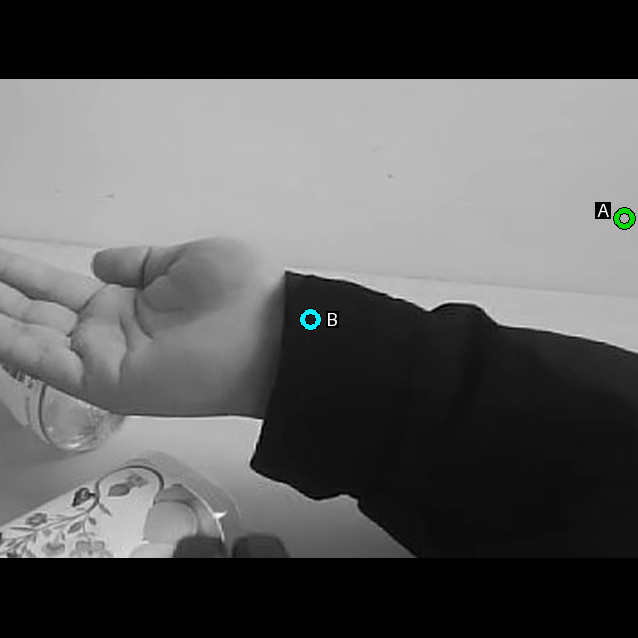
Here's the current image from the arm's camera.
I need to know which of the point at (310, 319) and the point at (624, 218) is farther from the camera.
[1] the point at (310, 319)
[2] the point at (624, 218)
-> [2]
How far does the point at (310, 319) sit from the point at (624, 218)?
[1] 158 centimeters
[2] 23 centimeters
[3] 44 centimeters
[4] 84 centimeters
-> [3]
